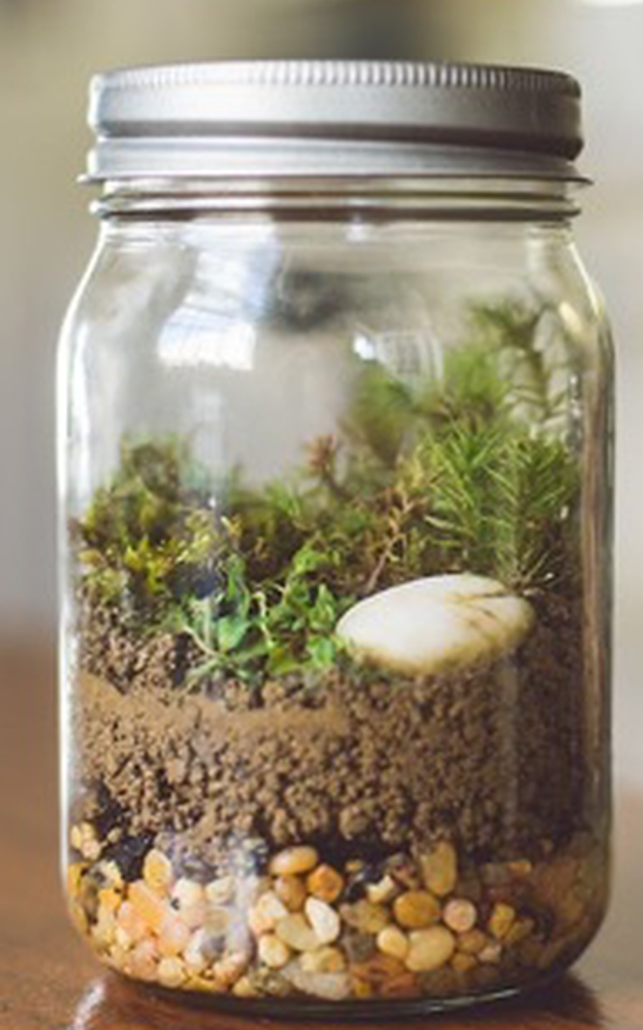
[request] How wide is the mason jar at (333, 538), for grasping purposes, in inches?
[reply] ~3.1 in
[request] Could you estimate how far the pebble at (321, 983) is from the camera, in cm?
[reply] ~52.9 cm
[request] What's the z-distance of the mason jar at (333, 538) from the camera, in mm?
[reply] ~528 mm
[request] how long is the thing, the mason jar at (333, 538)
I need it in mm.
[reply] ~135 mm
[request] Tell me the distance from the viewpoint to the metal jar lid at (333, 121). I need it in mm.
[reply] ~527 mm
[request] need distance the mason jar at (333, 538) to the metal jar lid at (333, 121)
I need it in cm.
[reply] ~5.8 cm
